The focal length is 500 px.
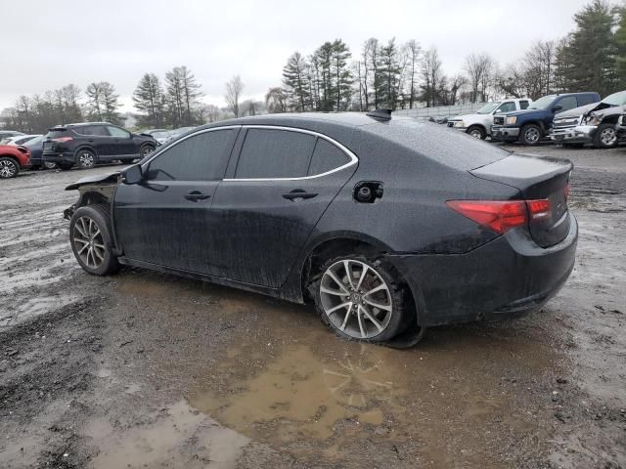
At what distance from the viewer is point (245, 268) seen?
384 centimetres

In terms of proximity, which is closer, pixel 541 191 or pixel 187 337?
pixel 541 191

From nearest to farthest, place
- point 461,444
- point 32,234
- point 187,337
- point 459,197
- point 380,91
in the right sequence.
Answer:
point 461,444 < point 459,197 < point 187,337 < point 32,234 < point 380,91

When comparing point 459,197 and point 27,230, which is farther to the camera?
point 27,230

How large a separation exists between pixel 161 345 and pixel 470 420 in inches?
85.0

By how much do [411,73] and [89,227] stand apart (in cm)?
7835

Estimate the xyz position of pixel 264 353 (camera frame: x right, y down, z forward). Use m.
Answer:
(-0.33, 0.81, 3.39)

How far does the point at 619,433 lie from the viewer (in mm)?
2387

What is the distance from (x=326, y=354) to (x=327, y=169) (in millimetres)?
1254

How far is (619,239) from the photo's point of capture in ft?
18.9

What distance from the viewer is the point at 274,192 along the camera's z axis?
362 cm

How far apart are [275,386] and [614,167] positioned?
1198cm

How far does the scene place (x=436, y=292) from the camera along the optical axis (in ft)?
9.86

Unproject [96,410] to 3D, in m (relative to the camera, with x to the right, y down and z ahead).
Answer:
(-1.22, 0.99, 2.80)

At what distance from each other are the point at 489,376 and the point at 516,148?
61.1 ft

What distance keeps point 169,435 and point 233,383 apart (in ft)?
1.81

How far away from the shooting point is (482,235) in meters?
2.86

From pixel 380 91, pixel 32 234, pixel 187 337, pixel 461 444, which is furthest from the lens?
pixel 380 91

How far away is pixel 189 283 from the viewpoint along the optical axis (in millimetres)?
4840

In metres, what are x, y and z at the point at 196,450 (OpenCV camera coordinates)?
(-0.57, 1.06, 2.43)

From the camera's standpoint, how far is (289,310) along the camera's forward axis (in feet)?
13.4

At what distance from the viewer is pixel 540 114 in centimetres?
1933

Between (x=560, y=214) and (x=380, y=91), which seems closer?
(x=560, y=214)
